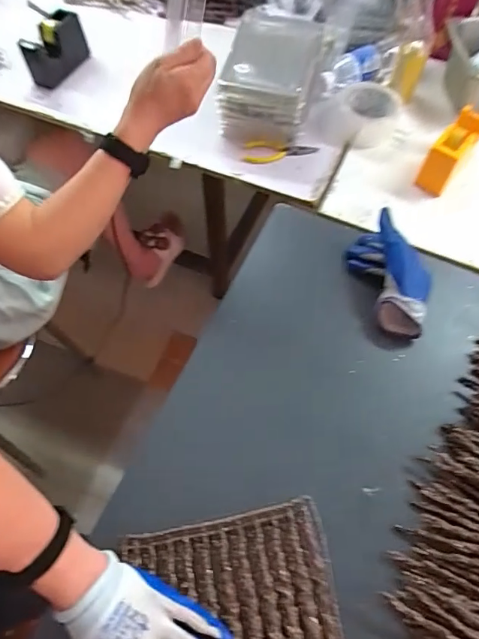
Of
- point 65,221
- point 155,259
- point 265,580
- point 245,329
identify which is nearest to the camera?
point 265,580

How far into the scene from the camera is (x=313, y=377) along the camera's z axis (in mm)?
676

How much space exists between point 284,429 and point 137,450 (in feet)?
0.820

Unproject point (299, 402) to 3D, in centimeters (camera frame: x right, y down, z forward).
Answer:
(9.5, 13.3, 69.4)

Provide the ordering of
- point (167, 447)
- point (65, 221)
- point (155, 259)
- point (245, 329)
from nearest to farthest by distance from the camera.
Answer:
1. point (65, 221)
2. point (245, 329)
3. point (167, 447)
4. point (155, 259)

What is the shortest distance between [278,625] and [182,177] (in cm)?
109.6

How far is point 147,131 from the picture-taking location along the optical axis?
0.585m

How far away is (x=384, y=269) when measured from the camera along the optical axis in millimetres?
638

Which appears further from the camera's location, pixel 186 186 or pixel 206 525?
pixel 186 186

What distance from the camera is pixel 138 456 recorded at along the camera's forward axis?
727 millimetres

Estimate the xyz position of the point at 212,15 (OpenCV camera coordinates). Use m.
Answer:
(-0.057, -0.657, 1.011)

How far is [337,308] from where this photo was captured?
0.643 metres

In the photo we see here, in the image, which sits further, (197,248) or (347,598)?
(197,248)

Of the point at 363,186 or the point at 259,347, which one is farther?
the point at 363,186

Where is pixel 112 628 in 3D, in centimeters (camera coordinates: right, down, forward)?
(-12.0, 29.2, 40.1)

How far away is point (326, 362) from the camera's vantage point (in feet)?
2.172

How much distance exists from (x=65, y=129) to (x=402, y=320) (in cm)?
70.3

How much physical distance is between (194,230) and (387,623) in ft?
3.852

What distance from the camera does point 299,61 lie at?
0.882 metres

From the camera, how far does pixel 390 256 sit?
62.3cm

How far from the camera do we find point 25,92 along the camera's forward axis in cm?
88.5

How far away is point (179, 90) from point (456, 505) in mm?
602

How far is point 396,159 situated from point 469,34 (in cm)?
25.9
